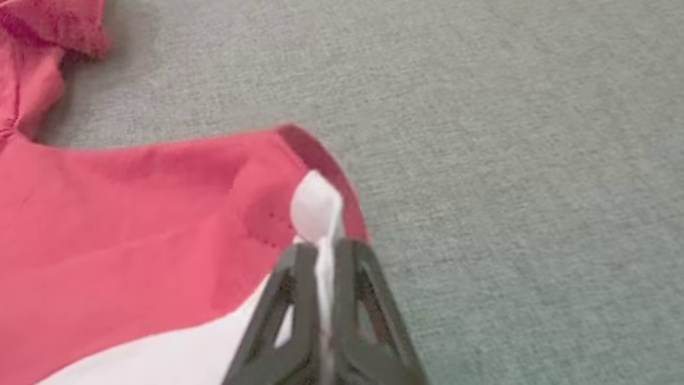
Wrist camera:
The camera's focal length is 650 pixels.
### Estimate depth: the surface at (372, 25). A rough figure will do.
From where the picture was taken, the surface at (372, 25) is about 0.27 m away.

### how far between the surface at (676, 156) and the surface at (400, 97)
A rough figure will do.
The direct distance between the surface at (676, 156) and the surface at (400, 97) works out to 0.09 m.

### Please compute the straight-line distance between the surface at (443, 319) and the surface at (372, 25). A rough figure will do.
Between the surface at (443, 319) and the surface at (372, 25), the distance is 0.14 m.

